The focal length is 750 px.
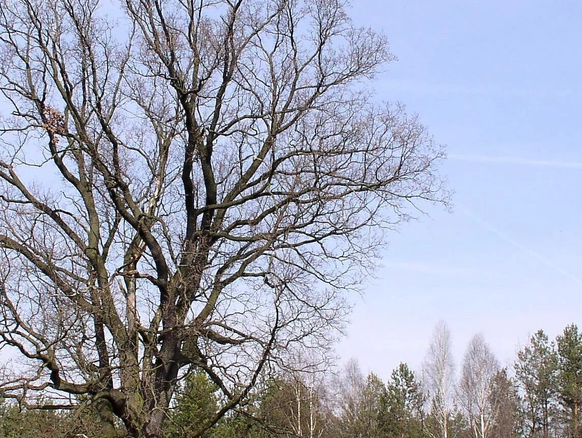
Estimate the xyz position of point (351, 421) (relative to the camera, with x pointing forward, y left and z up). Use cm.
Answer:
(4154, -339, -1133)

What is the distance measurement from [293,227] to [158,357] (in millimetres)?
4845

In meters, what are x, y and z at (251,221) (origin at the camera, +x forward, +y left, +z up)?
(20.73, 1.10, -0.08)

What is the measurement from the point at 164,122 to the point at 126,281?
15.2 feet

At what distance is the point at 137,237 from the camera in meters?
20.7

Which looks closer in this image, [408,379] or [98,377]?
[98,377]

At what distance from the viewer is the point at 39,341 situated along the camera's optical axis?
17808 mm

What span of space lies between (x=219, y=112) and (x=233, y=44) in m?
1.87

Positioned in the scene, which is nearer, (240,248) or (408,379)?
(240,248)

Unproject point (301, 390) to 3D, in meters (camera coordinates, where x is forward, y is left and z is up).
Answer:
(25.16, -0.35, -5.79)

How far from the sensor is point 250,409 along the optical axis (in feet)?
78.5

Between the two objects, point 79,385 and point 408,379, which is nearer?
point 79,385

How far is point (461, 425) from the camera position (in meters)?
46.2

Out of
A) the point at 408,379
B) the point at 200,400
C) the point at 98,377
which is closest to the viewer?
the point at 98,377

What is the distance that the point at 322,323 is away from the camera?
19.2m

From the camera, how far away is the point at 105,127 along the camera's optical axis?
20516mm

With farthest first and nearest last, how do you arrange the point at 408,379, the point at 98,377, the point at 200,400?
the point at 408,379 → the point at 200,400 → the point at 98,377

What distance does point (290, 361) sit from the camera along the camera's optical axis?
19.4 m

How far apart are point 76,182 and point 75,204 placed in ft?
2.36

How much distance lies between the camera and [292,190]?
67.1 ft

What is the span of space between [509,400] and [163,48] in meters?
33.1

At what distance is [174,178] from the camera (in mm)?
21801

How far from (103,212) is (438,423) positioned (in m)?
28.1
